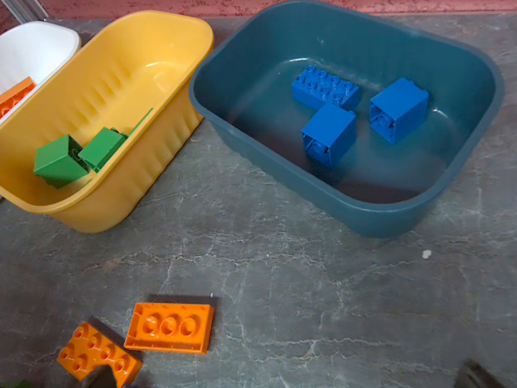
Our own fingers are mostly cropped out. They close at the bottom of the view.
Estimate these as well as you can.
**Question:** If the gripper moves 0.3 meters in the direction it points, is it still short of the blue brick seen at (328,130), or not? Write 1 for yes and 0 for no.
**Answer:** 0

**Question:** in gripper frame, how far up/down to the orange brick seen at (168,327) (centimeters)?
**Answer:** down 12.2

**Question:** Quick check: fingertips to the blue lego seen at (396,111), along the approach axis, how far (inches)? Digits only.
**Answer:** 8.9

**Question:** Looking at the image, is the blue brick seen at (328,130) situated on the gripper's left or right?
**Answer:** right

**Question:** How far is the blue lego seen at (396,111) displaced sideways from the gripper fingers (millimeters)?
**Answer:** right 102

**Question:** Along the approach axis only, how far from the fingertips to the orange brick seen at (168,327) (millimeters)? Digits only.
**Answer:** 132

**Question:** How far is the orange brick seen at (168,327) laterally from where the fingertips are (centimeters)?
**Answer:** left 8.4

